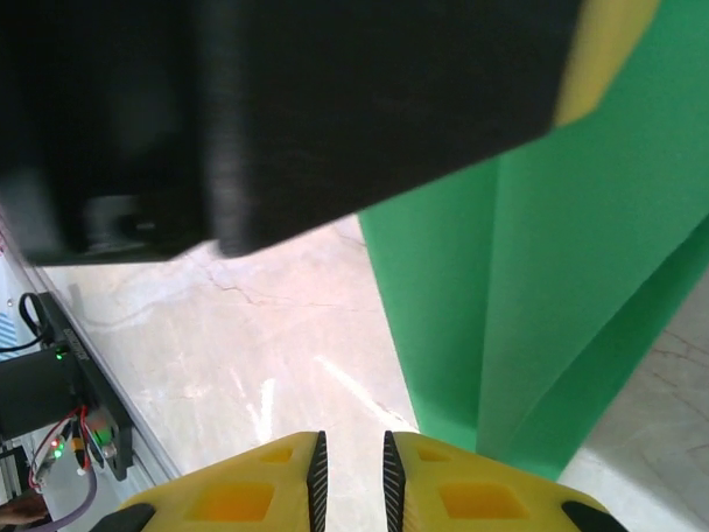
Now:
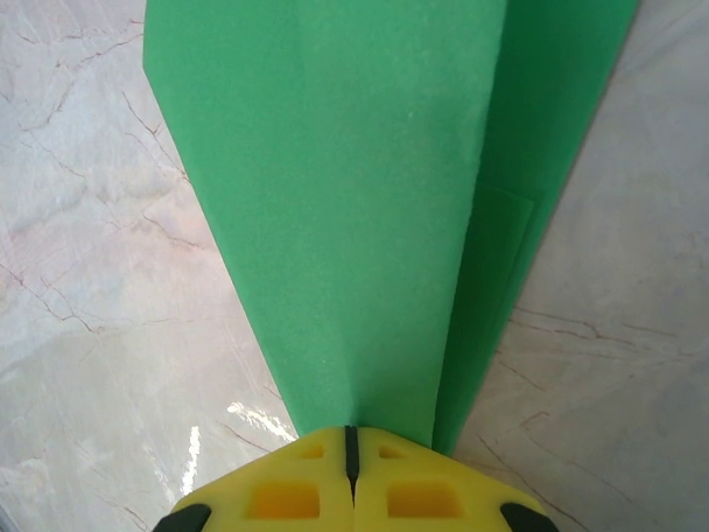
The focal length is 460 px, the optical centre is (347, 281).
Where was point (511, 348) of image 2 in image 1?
[688, 383]
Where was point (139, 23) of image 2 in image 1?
hidden
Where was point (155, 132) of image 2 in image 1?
hidden
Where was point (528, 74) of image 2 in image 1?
out of view
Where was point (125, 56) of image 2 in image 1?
hidden
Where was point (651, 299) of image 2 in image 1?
out of view
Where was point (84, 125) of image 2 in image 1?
hidden
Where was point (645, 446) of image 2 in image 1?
out of view
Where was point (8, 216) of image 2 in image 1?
hidden
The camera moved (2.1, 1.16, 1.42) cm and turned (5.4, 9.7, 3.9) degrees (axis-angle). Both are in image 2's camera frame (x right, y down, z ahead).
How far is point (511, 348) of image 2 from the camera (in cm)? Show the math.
Match in image 1: (688, 383)
Lens distortion: small
Corrected for the turn = (688, 383) rotated by (-5.4, -9.7, -3.9) degrees = (592, 397)
Parallax in x = 592 - 511 = 81 px
Pixels from centre = 592 - 347 = 245 px
Depth = (focal length * move right - pixels from centre * move ahead) / parallax = (460 * 2.1 - 245 * 1.42) / 81 = (966 - 347.9) / 81 = 618.1 / 81 = 7.6 cm
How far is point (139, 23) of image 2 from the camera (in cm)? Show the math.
Match in image 1: hidden, so can't triangulate
Depth by eye: about 11.0 cm
